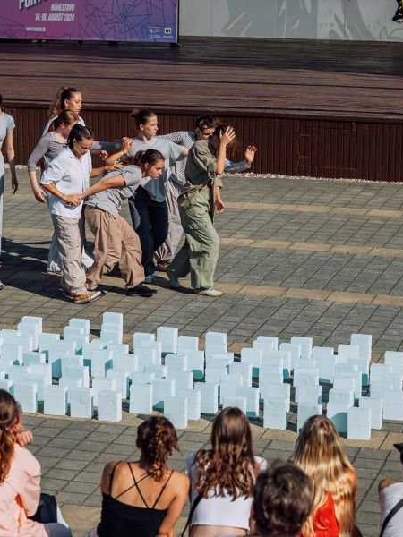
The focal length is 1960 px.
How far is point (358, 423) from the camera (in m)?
12.26
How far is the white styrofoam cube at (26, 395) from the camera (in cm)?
1309.8
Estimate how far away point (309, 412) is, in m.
12.49
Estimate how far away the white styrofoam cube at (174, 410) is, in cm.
1264.3
